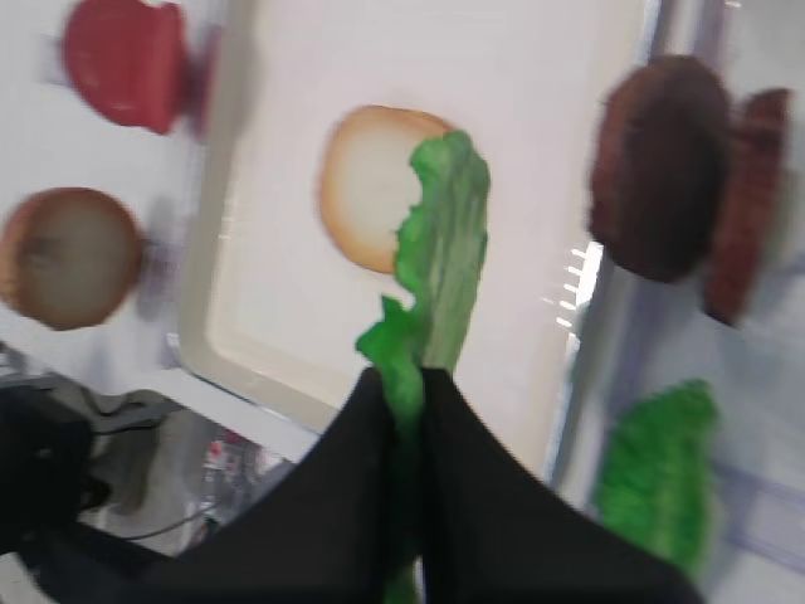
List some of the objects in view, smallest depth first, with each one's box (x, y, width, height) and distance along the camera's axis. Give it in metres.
1. brown meat patty: [704, 89, 87, 236]; 0.202 m
2. brown meat patty: [589, 57, 139, 225]; 0.245 m
3. white tray: [552, 0, 253, 604]; 0.309 m
4. round bread bun: [319, 106, 135, 167]; 0.347 m
5. red tomato slice: [63, 0, 124, 135]; 0.368 m
6. round bread bun: [0, 187, 143, 144]; 0.388 m
7. white tray: [180, 0, 477, 469]; 0.405 m

